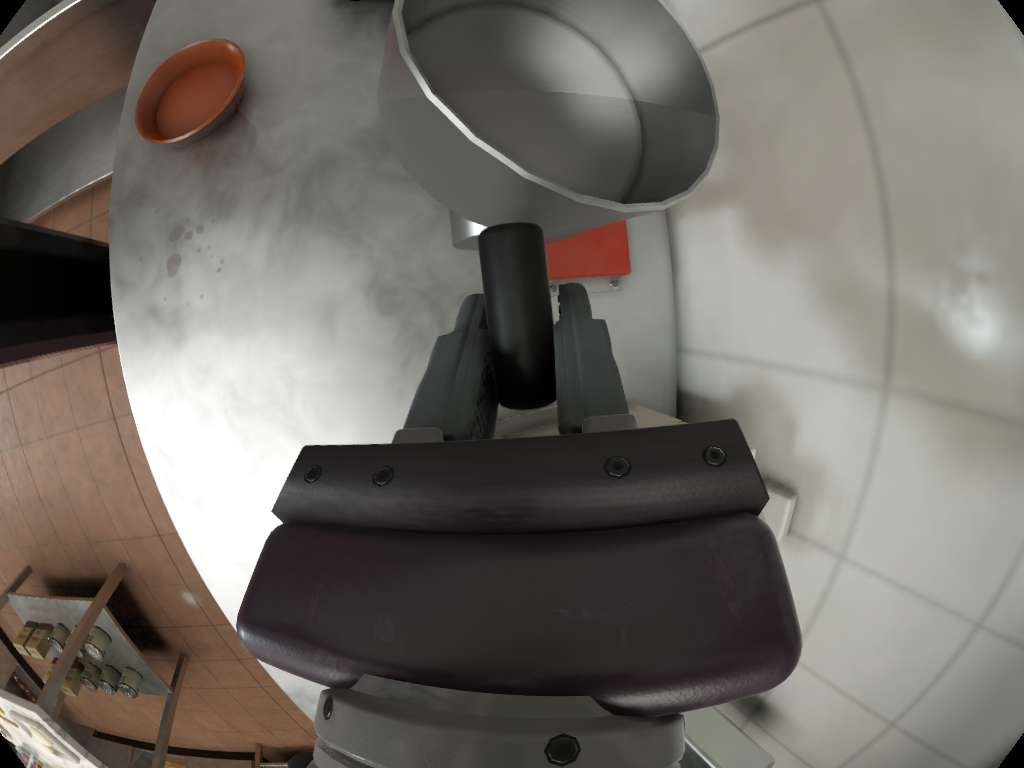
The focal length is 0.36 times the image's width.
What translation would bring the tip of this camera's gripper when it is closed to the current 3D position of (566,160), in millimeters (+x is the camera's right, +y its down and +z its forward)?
(21, -84, 11)

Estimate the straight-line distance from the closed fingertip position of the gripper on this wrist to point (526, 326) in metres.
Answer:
0.040

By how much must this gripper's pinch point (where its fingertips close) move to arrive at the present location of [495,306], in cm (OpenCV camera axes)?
(-1.2, 0.3, -3.7)

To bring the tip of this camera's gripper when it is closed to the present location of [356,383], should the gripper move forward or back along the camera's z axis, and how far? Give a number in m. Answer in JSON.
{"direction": "forward", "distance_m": 0.189}

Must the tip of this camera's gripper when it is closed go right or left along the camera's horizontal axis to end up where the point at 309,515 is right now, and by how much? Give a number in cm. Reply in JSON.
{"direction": "left", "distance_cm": 4.5}

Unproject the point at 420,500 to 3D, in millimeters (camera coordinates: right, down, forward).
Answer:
(-16, 20, 62)

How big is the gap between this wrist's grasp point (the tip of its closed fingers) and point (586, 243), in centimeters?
28.3

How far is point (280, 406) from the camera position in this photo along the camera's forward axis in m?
0.313

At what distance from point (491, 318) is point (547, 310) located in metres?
0.018

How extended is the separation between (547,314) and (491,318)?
0.018m

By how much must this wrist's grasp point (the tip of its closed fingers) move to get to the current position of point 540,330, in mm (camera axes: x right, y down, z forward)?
(2, 10, -37)

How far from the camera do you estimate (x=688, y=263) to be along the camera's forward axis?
0.439m

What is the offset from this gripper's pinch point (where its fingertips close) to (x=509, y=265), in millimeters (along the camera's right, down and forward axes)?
(-7, -8, -43)

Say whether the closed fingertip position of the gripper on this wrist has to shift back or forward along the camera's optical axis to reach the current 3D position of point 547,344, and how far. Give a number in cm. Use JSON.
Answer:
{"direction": "back", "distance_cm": 3.4}

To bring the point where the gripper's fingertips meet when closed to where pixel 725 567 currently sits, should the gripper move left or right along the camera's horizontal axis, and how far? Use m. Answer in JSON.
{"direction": "right", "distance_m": 0.024}

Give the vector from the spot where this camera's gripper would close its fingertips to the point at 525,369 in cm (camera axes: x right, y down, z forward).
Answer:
(-0.2, 2.3, -3.6)

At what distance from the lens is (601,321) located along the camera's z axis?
114 mm

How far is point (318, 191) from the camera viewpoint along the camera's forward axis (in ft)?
0.949

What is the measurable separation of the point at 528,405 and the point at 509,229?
0.055m

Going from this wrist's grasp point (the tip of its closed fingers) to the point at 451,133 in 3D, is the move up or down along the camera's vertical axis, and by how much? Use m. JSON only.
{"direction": "up", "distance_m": 0.049}
